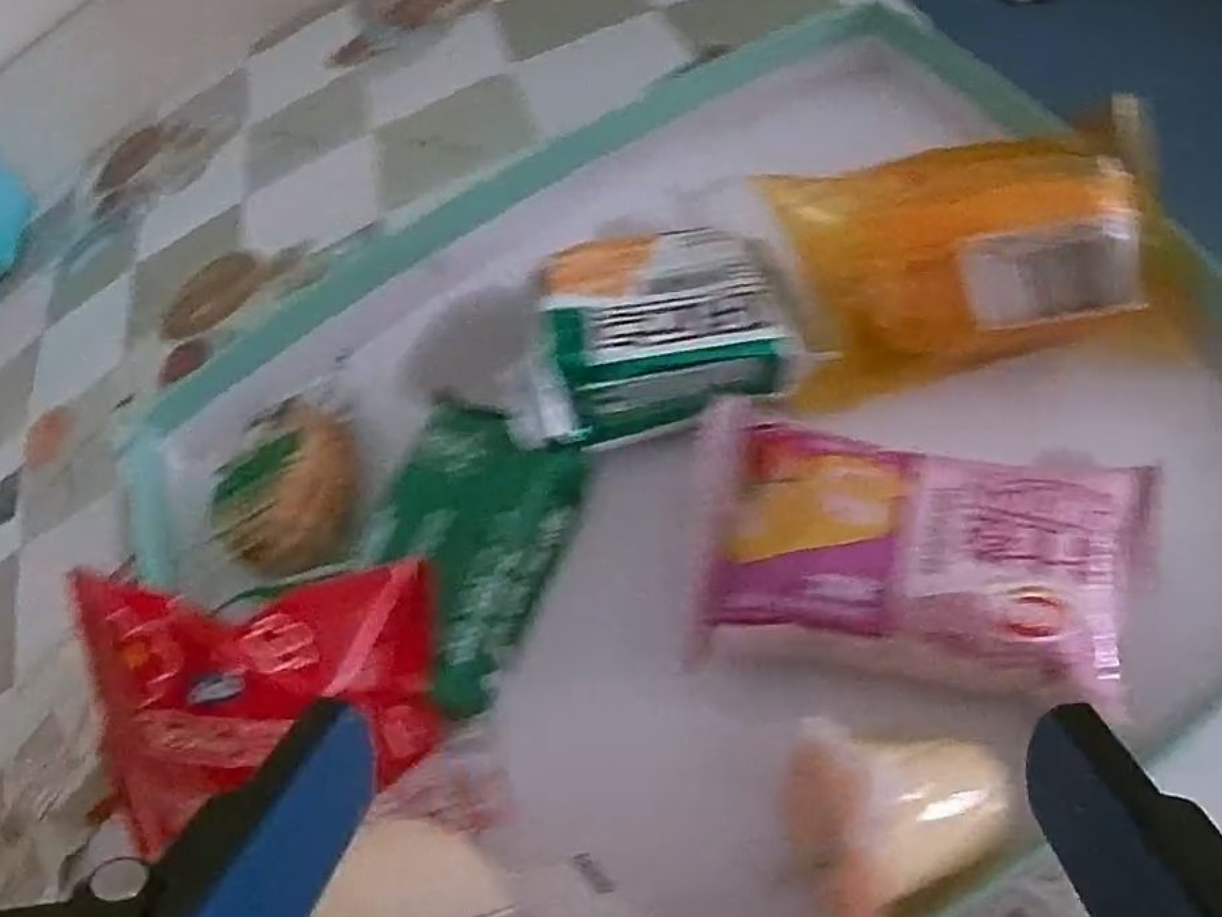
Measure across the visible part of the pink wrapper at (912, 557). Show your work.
True size ≈ 4.6 cm
Edges: (896, 673), (928, 455)
Size in the image = sqrt((928 - 896)^2 + (673 - 455)^2) = 220 px
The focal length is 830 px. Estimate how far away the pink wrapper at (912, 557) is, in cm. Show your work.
Distance = focal length * true size / size in the image = 830 * 4.6 / 220 = 17.4 cm
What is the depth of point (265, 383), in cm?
24.9
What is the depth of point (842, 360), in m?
0.204
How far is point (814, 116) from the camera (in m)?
0.268
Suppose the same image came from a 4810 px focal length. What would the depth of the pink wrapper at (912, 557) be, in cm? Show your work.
Distance = focal length * true size / size in the image = 4810 * 4.6 / 220 = 100.6 cm
